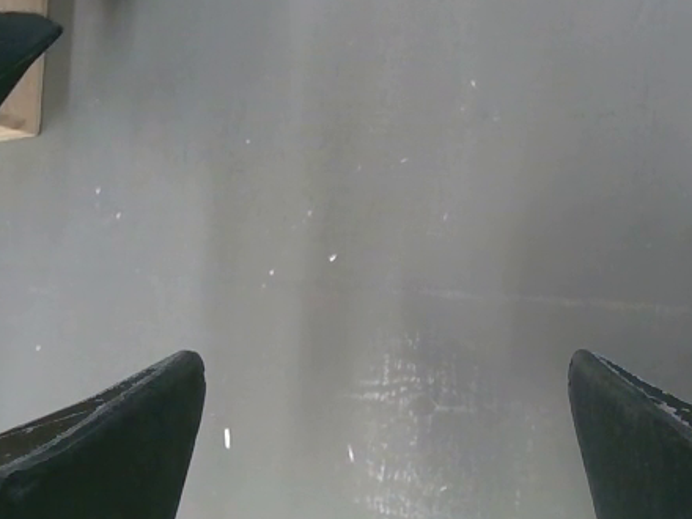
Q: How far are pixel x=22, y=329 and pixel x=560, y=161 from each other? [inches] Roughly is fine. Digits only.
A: 12
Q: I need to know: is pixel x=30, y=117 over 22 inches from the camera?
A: No
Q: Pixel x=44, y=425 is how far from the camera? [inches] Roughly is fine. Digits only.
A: 4
